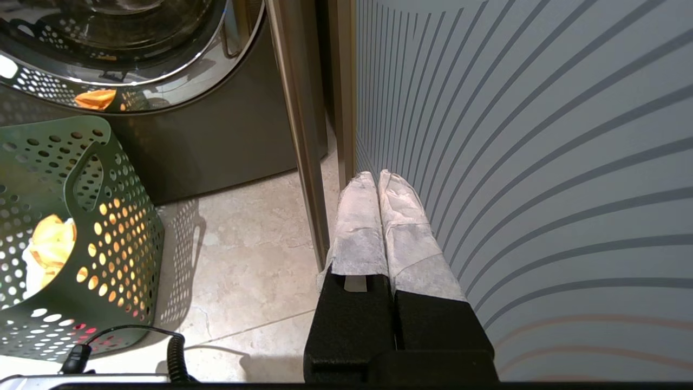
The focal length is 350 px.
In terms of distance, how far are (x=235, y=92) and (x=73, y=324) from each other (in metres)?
0.487

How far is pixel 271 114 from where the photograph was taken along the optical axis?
2.550 feet

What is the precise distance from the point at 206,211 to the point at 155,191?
12.8cm

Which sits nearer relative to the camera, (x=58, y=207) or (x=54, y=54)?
(x=54, y=54)

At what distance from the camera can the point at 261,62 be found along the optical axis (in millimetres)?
681

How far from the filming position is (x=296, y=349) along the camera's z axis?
0.677m

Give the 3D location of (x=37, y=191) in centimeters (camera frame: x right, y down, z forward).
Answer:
(-65.4, -0.8, 73.1)

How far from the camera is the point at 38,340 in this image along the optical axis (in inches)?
21.35

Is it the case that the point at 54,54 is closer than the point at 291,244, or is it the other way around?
the point at 54,54

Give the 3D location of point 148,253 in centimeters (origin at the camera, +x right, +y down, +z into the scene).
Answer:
(-42.1, 12.4, 73.7)

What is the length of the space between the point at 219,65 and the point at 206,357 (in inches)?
22.05

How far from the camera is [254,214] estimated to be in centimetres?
87.8

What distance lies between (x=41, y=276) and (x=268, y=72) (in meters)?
0.596

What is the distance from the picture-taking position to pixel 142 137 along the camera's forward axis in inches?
28.58

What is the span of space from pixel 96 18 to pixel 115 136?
200mm

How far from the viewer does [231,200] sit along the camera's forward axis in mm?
903

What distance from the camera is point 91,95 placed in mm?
628

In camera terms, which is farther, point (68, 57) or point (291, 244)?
point (291, 244)

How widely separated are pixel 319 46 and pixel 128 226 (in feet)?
1.726

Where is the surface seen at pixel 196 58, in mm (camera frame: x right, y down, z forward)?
(-274, -248, 633)

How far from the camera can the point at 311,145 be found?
0.347m
